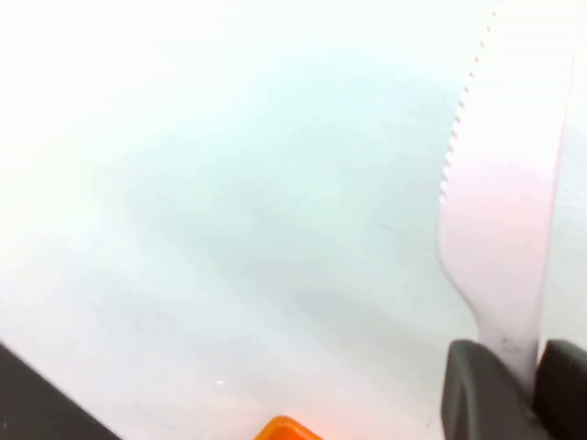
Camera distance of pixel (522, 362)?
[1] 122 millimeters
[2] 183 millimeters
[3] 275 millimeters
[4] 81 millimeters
[1] 122 millimeters
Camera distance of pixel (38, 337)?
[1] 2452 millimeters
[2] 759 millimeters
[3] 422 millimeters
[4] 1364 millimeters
[3] 422 millimeters
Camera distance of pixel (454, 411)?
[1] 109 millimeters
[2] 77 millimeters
[1] 109 millimeters
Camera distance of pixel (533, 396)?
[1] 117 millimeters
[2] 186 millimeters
[1] 117 millimeters
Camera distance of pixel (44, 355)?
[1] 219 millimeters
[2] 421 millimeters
[2] 421 millimeters
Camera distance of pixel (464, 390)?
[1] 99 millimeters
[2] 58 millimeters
[1] 99 millimeters
